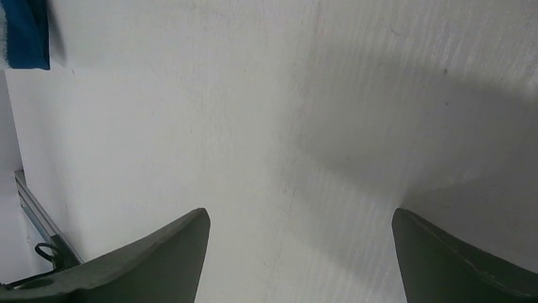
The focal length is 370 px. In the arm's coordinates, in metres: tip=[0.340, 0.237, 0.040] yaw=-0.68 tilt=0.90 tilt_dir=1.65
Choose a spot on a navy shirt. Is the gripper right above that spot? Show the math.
Navy shirt: at (21, 13)
Going straight down, the gripper lands at: (341, 195)
Error right in the picture ~ -0.364 m
Error up in the picture ~ 0.106 m
Picture right, in the arm's axes = (cos(yaw), sin(yaw)) = (cos(-0.68), sin(-0.68)) = (0.778, -0.629)
Picture up, in the arm's axes = (-sin(yaw), cos(yaw)) = (0.629, 0.778)
Move = error right * picture right + error up * picture up = -0.364 * (0.778, -0.629) + 0.106 * (0.629, 0.778) = (-0.217, 0.311) m
New position = tip + move = (0.340, 0.237) + (-0.217, 0.311) = (0.123, 0.548) m
Length of the move = sqrt((-0.217)**2 + 0.311**2) = 0.379 m
Lined up (within 0.02 m)? 0.379 >= 0.02, so no
